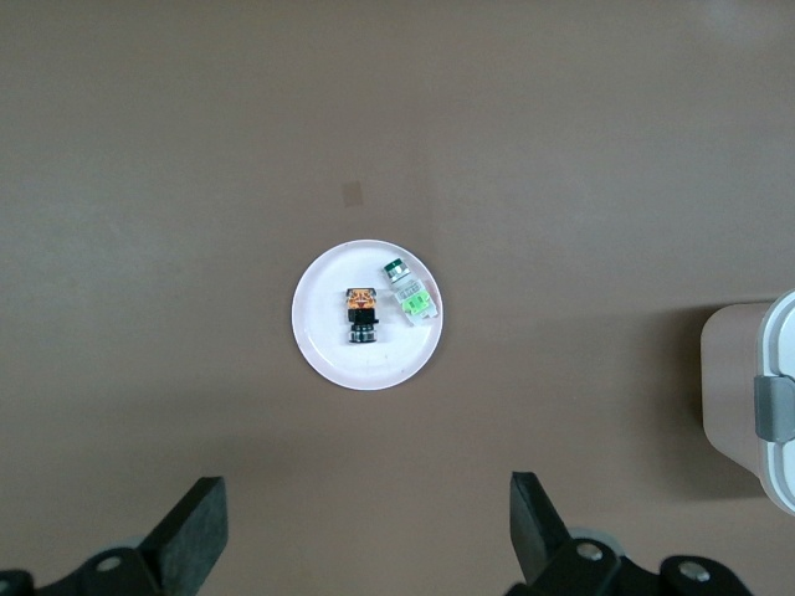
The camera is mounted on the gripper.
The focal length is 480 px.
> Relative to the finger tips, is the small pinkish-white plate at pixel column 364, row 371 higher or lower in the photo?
higher
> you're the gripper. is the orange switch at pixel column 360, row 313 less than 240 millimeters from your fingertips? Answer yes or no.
no
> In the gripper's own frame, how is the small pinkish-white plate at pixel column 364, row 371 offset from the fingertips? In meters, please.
left: 0.037, down: 0.063, forward: 0.440
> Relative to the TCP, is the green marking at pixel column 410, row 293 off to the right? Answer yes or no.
yes
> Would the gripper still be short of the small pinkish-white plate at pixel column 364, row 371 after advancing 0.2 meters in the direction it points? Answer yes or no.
yes
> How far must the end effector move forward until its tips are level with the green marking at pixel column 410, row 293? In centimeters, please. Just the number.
41.9
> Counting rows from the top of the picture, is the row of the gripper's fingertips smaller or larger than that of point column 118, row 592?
smaller
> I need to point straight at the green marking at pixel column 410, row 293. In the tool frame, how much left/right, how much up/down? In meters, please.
right: 0.021, up: 0.037
